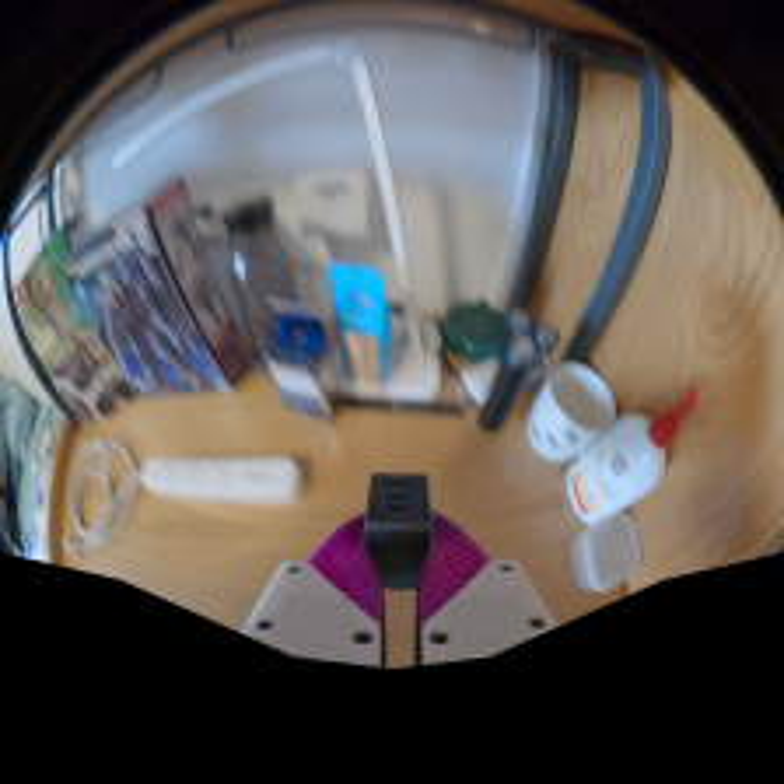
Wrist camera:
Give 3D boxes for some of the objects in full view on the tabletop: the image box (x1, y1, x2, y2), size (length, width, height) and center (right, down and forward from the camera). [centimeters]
1. white power strip: [140, 455, 301, 504]; [23.3, 4.6, 2.7]; [-21.5, 10.9, 30.6] cm

